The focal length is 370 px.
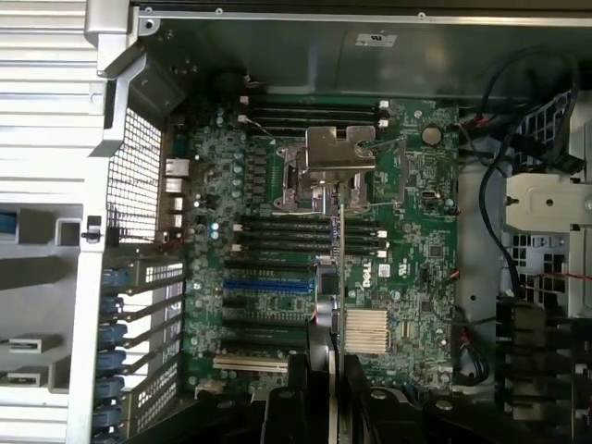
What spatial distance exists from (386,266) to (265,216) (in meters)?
0.14

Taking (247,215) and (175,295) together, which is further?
(247,215)

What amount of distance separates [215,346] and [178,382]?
53mm

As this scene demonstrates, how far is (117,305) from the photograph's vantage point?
0.26m

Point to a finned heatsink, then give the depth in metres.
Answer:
[363,332], 0.377 metres

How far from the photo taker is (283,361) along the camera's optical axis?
37.1cm

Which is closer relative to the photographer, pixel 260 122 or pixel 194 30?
pixel 194 30

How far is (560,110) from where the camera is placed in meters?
0.32

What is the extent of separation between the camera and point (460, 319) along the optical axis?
1.254 feet

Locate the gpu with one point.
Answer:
[339, 277]

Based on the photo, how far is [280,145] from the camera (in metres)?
0.40

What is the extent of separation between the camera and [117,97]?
0.869 feet

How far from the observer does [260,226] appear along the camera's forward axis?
38.9 centimetres

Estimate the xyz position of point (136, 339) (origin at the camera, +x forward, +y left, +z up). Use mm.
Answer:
(293, 128, -91)

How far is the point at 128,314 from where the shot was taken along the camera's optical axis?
0.916 ft

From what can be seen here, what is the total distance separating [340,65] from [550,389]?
0.33 meters

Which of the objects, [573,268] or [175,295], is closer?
[573,268]

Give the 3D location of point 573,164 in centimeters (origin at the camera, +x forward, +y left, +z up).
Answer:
(30.4, -23.5, 5.3)

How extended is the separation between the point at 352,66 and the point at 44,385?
45.4cm
